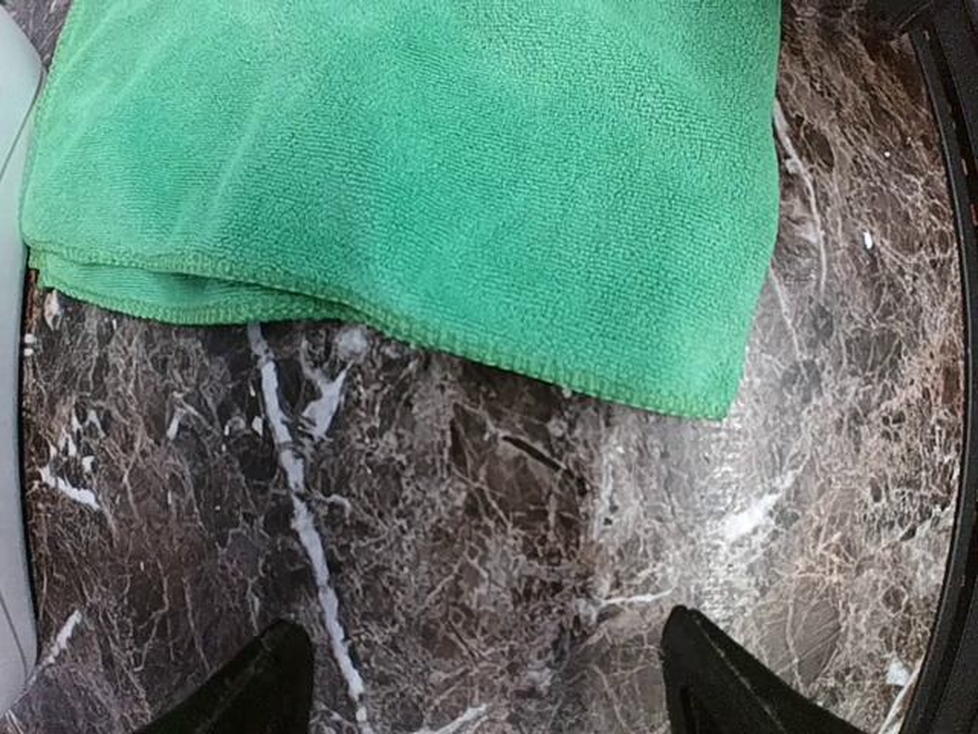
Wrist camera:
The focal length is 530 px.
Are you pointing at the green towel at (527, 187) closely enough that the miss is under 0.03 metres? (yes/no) no
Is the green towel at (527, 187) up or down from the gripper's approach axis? up
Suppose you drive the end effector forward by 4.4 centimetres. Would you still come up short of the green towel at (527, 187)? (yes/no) yes
